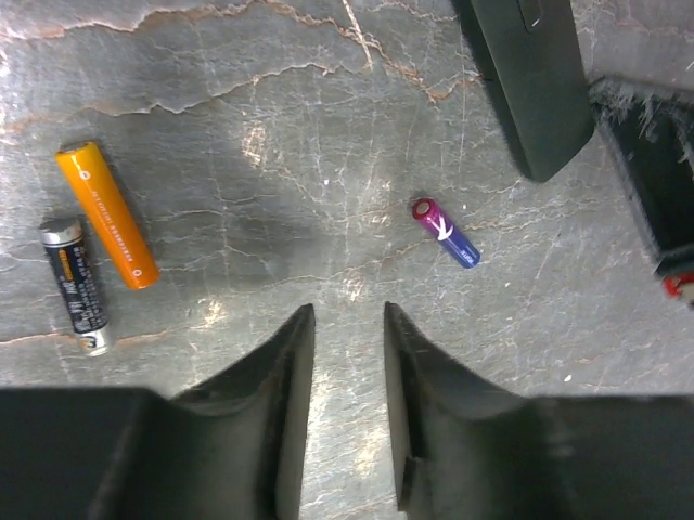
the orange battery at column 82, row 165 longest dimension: 4 centimeters
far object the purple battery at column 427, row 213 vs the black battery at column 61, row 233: the purple battery
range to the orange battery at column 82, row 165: 11 centimeters
